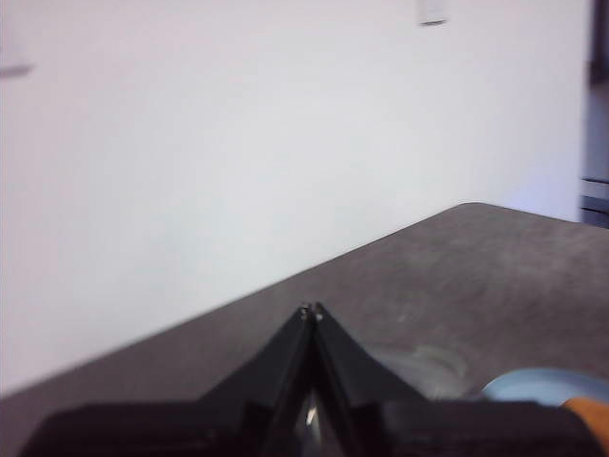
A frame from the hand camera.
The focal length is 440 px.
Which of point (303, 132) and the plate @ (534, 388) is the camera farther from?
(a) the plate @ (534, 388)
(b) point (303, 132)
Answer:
(b) point (303, 132)
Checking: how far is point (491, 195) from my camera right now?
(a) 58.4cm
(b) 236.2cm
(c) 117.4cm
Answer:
(c) 117.4cm
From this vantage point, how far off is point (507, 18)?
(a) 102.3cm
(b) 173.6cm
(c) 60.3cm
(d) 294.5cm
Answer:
(a) 102.3cm
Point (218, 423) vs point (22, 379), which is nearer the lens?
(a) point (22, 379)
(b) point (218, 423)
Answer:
(b) point (218, 423)
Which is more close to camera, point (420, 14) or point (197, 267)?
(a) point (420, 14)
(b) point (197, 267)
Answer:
(b) point (197, 267)
